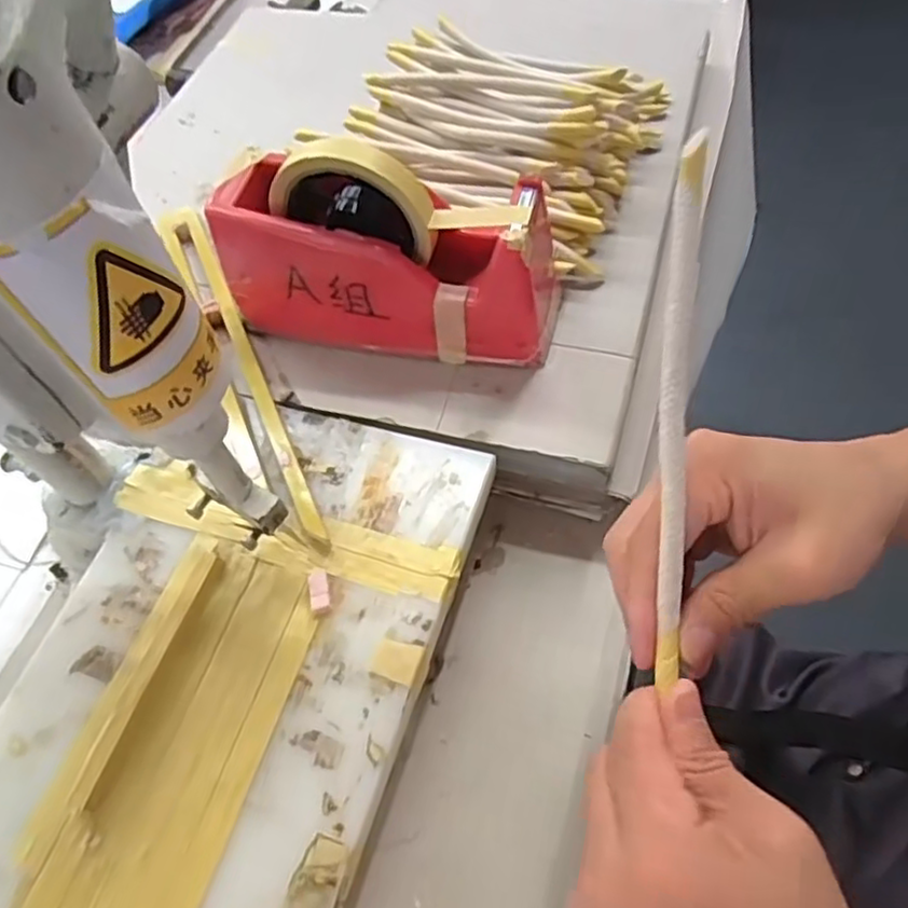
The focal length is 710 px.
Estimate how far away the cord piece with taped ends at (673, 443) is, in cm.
26.1
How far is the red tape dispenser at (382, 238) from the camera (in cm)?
42.6
